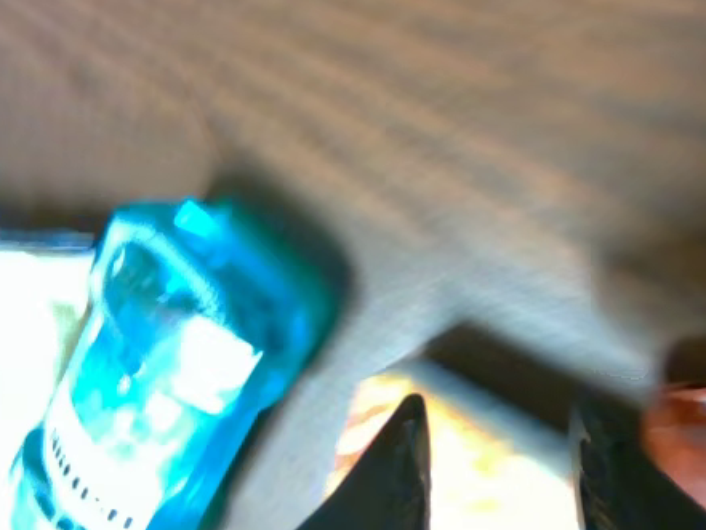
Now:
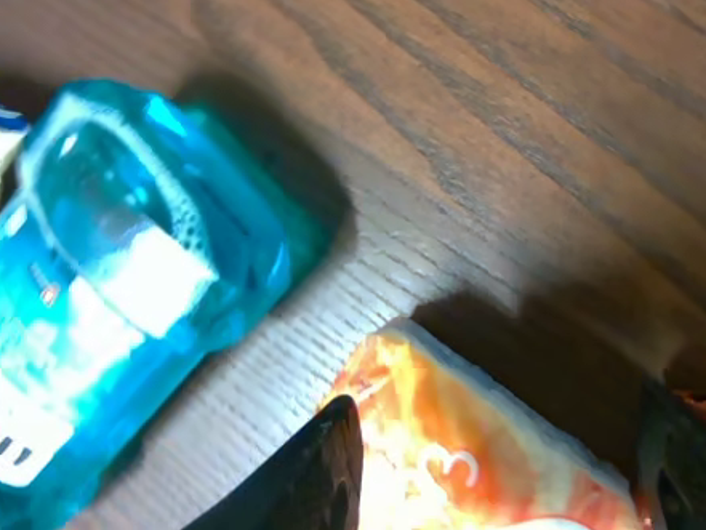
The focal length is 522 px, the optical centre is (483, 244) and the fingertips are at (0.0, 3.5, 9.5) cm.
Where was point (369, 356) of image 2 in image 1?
[365, 398]
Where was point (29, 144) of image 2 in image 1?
[94, 267]
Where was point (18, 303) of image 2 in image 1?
[103, 395]
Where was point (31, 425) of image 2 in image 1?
[129, 496]
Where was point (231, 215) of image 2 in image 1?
[251, 292]
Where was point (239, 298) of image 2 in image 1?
[270, 359]
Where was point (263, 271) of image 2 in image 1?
[285, 333]
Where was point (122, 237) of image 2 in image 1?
[173, 327]
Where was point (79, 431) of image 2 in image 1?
[168, 495]
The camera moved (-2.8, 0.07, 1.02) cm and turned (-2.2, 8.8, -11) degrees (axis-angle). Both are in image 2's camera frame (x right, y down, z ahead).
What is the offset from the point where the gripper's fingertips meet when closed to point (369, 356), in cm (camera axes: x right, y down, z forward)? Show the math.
Same point in image 1: (365, 398)
Lens distortion: small
Without the rotation = (365, 398) rotated by (2.2, -8.8, 11) degrees = (252, 350)
Parallax in x = 252 - 369 = -117 px
Pixels from centre = 252 - 483 = -231 px
Depth = (focal length * move right - pixels from centre * move ahead) / parallax = (522 * (-2.8) - (-231) * 1.02) / (-117) = (-1461.6 - (-235.62)) / (-117) = -1225.98 / (-117) = 10.5 cm
Right of the camera = (x - centre x) * depth / focal length = (369 - 483) * 10.5 / 522 = -2.3 cm
Down from the camera = (y - centre y) * depth / focal length = (356 - 244) * 10.5 / 522 = 2.3 cm
From the fingertips = (right, down, depth) - fingertips = (-2.3, 2.3, 10.5) - (0.0, 3.5, 9.5) = (-2.3, -1.2, 1.0) cm
Is that point where the fingertips would close? maybe
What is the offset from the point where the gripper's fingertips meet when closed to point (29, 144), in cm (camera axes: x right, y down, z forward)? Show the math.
Same point in image 1: (94, 267)
Lens distortion: small
Without the rotation = (94, 267) rotated by (2.2, -8.8, 11) degrees = (-43, 155)
Parallax in x = -43 - 29 = -72 px
Pixels from centre = -43 - 483 = -526 px
Depth = (focal length * move right - pixels from centre * move ahead) / parallax = (522 * (-2.8) - (-526) * 1.02) / (-72) = (-1461.6 - (-536.52)) / (-72) = -925.08 / (-72) = 12.8 cm
Right of the camera ≈ -11.3 cm
Down from the camera ≈ -2.5 cm
From the fingertips = (right, down, depth) - fingertips = (-11.3, -2.5, 12.8) - (0.0, 3.5, 9.5) = (-11.3, -6.0, 3.3) cm
Is that point where the fingertips would close? no
